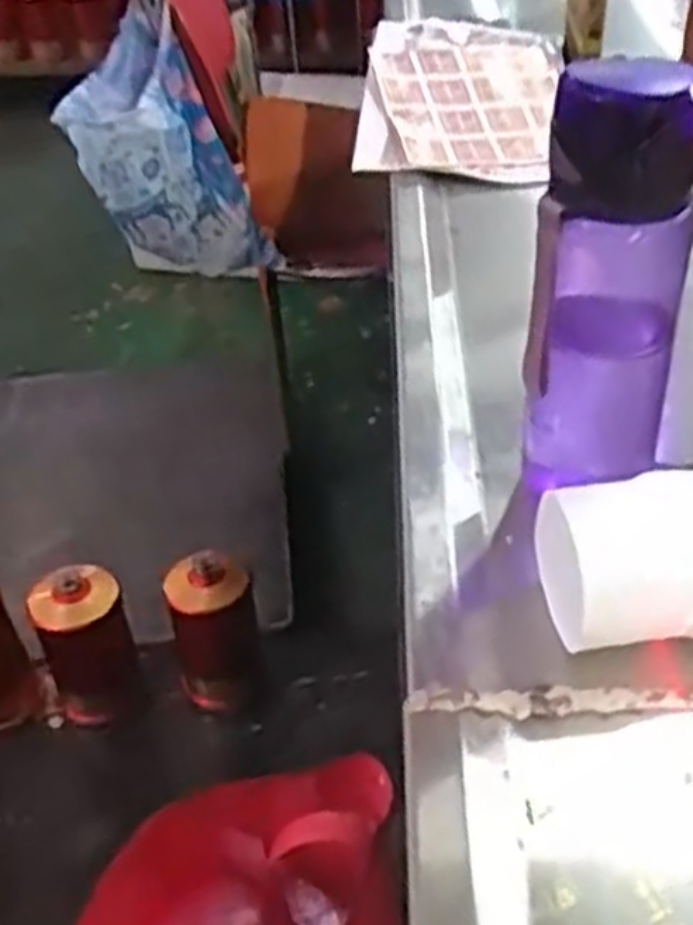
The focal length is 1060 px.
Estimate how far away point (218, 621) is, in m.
1.092
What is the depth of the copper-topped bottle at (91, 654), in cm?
110.7
